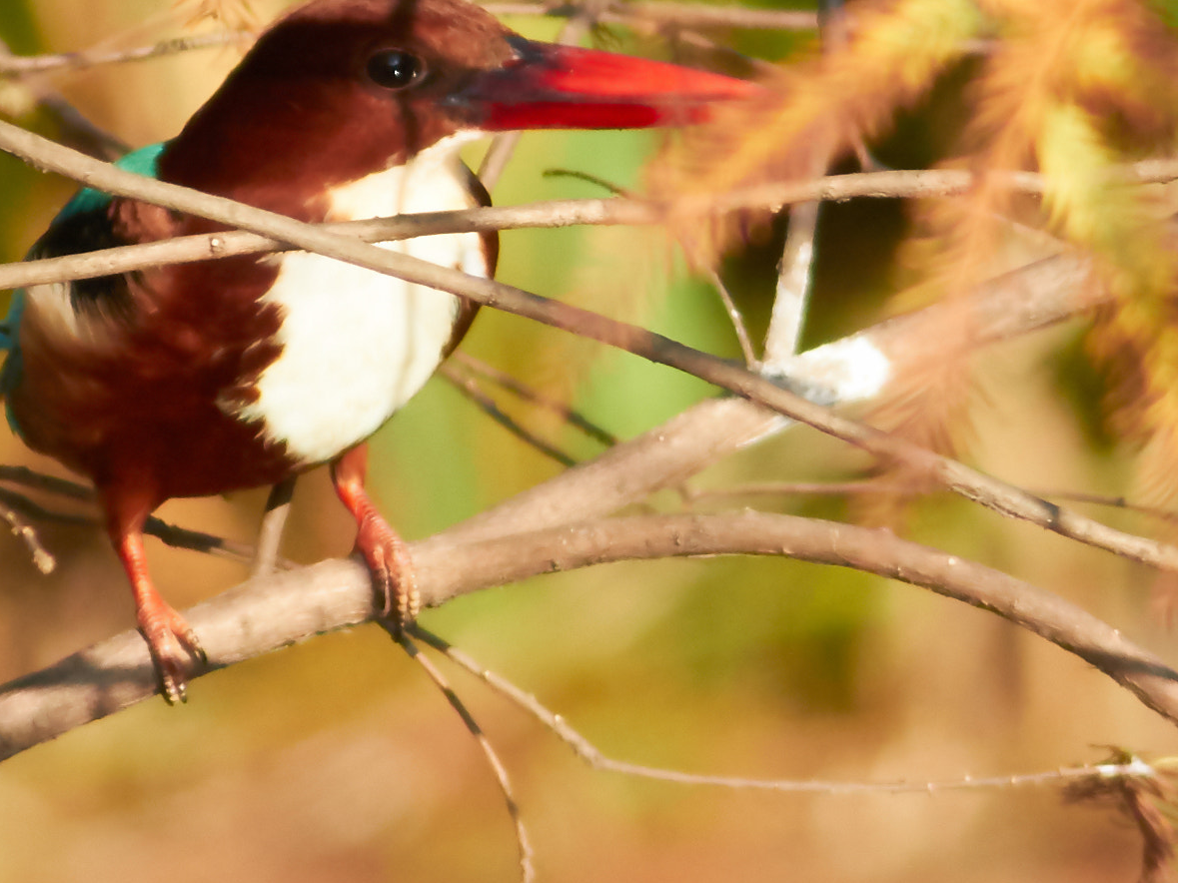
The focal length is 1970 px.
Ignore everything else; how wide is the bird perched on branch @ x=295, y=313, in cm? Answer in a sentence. Measured across, the bird perched on branch @ x=295, y=313 comes to 7.4 cm.
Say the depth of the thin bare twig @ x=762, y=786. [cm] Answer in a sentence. The range from the camera to the thin bare twig @ x=762, y=786 is 38.6 cm.
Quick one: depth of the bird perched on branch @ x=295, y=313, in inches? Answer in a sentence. From the lens, the bird perched on branch @ x=295, y=313 is about 15.6 in away.
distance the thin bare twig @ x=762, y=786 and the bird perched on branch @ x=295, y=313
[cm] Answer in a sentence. Measured in 3D, the distance from the thin bare twig @ x=762, y=786 to the bird perched on branch @ x=295, y=313 is 13.2 cm.
